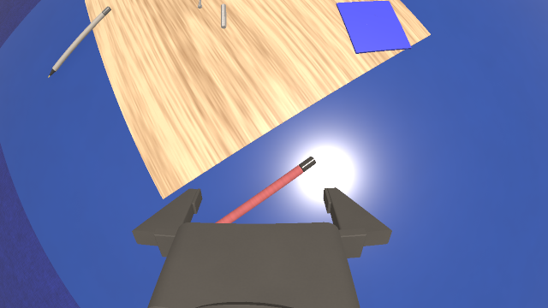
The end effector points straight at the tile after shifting 0.120 metres right and 0.123 metres up.
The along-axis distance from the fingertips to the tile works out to 0.139 metres.
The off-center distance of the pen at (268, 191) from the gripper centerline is 0.004 metres right.
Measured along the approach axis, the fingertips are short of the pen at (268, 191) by 0.031 metres.
